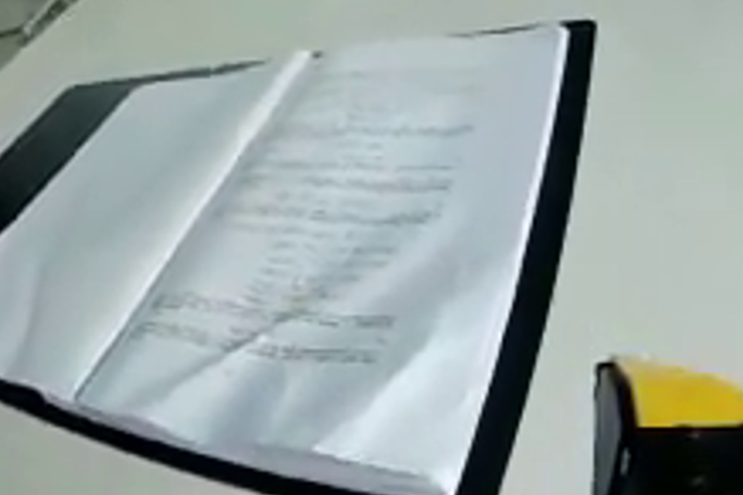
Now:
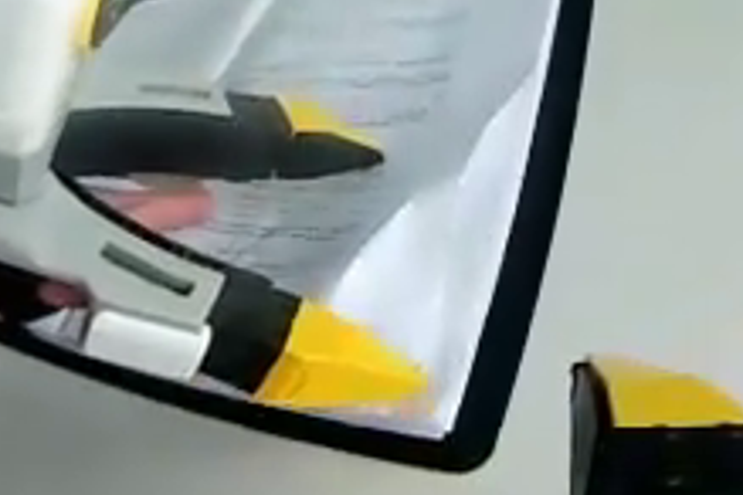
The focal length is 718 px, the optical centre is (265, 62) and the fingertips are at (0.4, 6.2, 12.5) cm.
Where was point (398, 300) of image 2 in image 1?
[402, 383]
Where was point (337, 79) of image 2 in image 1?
[344, 179]
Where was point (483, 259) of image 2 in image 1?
[483, 347]
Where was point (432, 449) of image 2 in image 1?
out of view
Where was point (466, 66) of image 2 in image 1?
[467, 175]
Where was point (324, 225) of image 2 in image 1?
[331, 312]
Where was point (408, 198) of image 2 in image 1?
[411, 292]
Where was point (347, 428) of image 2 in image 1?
[352, 494]
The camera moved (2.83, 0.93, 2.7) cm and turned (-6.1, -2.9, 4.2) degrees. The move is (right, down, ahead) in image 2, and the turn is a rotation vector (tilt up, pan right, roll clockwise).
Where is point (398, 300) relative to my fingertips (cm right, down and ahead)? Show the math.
In image 1: (402, 383)
Lens distortion: too large to triangulate
Depth by eye ≈ 22.1 cm
Right of the camera ≈ 4.3 cm
Down from the camera ≈ 7.7 cm
Offset = (right, down, depth) − fingertips = (4.3, 7.7, 22.1) − (0.4, 6.2, 12.5) = (3.9, 1.5, 9.6) cm
Between the fingers? no
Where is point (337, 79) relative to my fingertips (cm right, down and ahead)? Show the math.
In image 1: (344, 179)
Lens distortion: small
With the camera's turn undone = (344, 179) rotated by (6.1, 2.9, -4.2) degrees = (385, 95)
Shift in x = 385 − 337 = 48 px
Pixels from centre = 385 − 265 = 120 px
Depth = (focal length × move right − pixels from centre × move ahead) / shift = (718 × 2.83 − 120 × 2.7) / 48 = (2031.94 − 324) / 48 = 1707.94 / 48 = 35.6 cm
Right of the camera = (x − centre x) × depth / focal length = (337 − 265) × 35.6 / 718 = 3.6 cm
Down from the camera = (y − centre y) × depth / focal length = (79 − 62) × 35.6 / 718 = 0.8 cm
Offset = (right, down, depth) − fingertips = (3.6, 0.8, 35.6) − (0.4, 6.2, 12.5) = (3.2, -5.4, 23.1) cm
Between the fingers? no
